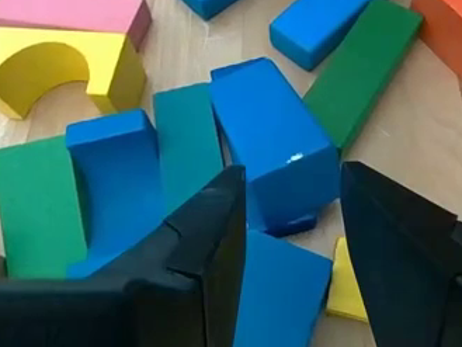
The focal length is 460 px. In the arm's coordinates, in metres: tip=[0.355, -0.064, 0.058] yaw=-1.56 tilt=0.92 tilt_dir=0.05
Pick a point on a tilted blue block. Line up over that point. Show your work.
Tilted blue block: at (274, 142)
Where the gripper would land: (289, 238)
Error right in the image ≈ -0.004 m
Error up in the image ≈ 0.028 m
Image right, in the arm's axes = (cos(yaw), sin(yaw)) = (cos(-1.56), sin(-1.56)) = (0.011, -1.000)
Image up, in the arm's axes = (-sin(yaw), cos(yaw)) = (1.000, 0.011)
Move = error right × image right + error up × image up = -0.004 × (0.011, -1.000) + 0.028 × (1.000, 0.011) = (0.028, 0.004) m
Target = tip + move = (0.355, -0.064) + (0.028, 0.004) = (0.383, -0.060) m
Length of the move = √(0.028² + 0.004²) = 0.028 m
Lined up already (within 0.02 m)? 0.028 ≥ 0.02, so no
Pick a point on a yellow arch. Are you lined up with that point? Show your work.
Yellow arch: at (56, 73)
Where the gripper would land: (289, 238)
Error right in the image ≈ -0.098 m
Error up in the image ≈ 0.079 m
Image right, in the arm's axes = (cos(yaw), sin(yaw)) = (cos(-1.56), sin(-1.56)) = (0.011, -1.000)
Image up, in the arm's axes = (-sin(yaw), cos(yaw)) = (1.000, 0.011)
Move = error right × image right + error up × image up = -0.098 × (0.011, -1.000) + 0.079 × (1.000, 0.011) = (0.078, 0.099) m
Target = tip + move = (0.355, -0.064) + (0.078, 0.099) = (0.433, 0.035) m
Length of the move = √(0.078² + 0.099²) = 0.126 m
Lined up (within 0.02 m)? 0.126 ≥ 0.02, so no
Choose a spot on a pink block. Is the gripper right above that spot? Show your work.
Pink block: at (70, 7)
Where the gripper would land: (289, 238)
Error right in the image ≈ -0.096 m
Error up in the image ≈ 0.111 m
Image right, in the arm's axes = (cos(yaw), sin(yaw)) = (cos(-1.56), sin(-1.56)) = (0.011, -1.000)
Image up, in the arm's axes = (-sin(yaw), cos(yaw)) = (1.000, 0.011)
Move = error right × image right + error up × image up = -0.096 × (0.011, -1.000) + 0.111 × (1.000, 0.011) = (0.110, 0.097) m
Target = tip + move = (0.355, -0.064) + (0.110, 0.097) = (0.465, 0.033) m
Length of the move = √(0.110² + 0.097²) = 0.147 m
Lined up (within 0.02 m)? 0.147 ≥ 0.02, so no
